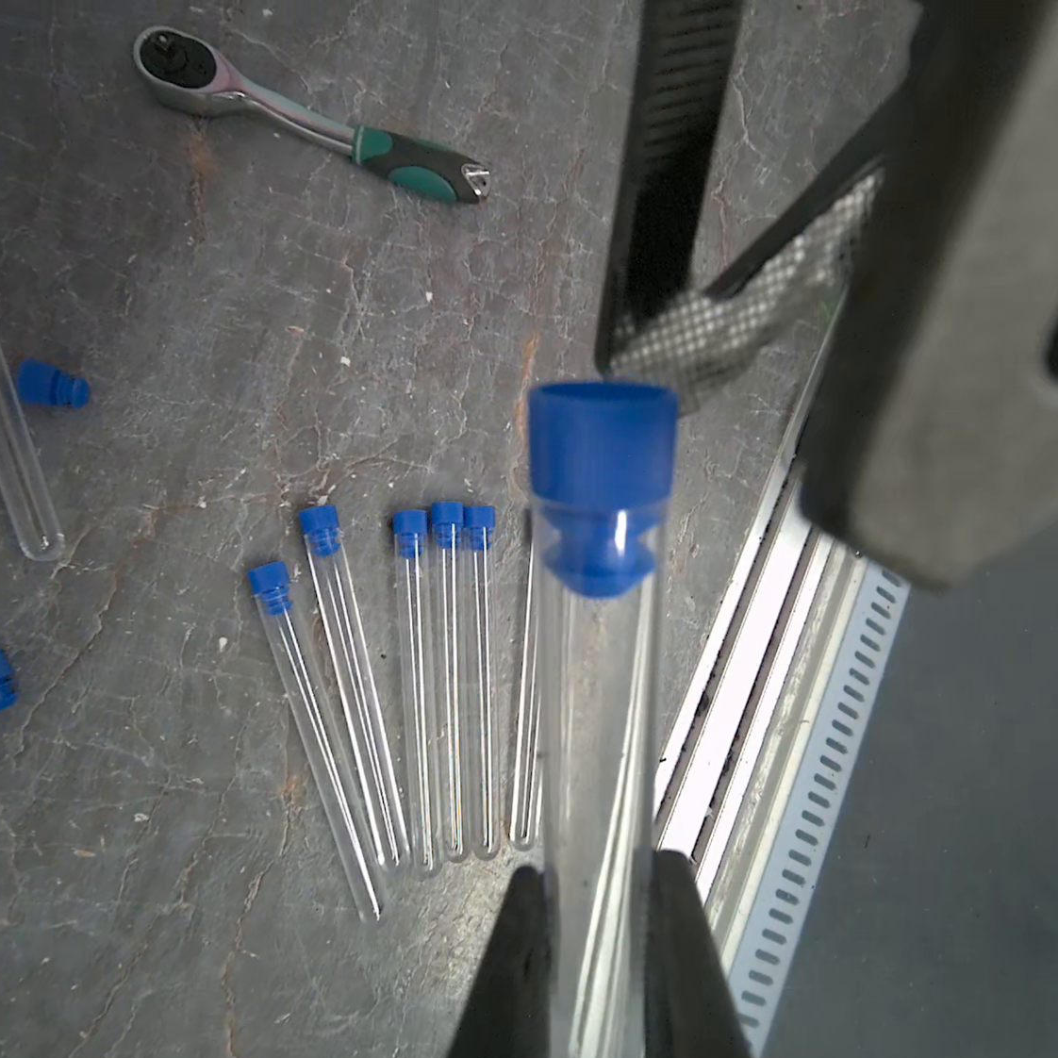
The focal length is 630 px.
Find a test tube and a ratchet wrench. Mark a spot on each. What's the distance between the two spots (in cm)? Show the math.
Test tube: at (272, 579), depth ≈ 27.1 cm
Ratchet wrench: at (183, 68), depth ≈ 27.3 cm
Offset in the image plane ≈ 21.1 cm
Depth offset = 27.3 - 27.1 = 0.2 cm
Straight-line distance = sqrt(offset in the image plane^2 + depth offset^2) = sqrt(21.1^2 + 0.2^2) = 21.1 cm
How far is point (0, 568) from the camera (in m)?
0.25
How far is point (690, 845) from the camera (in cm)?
35.4
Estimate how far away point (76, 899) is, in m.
0.25
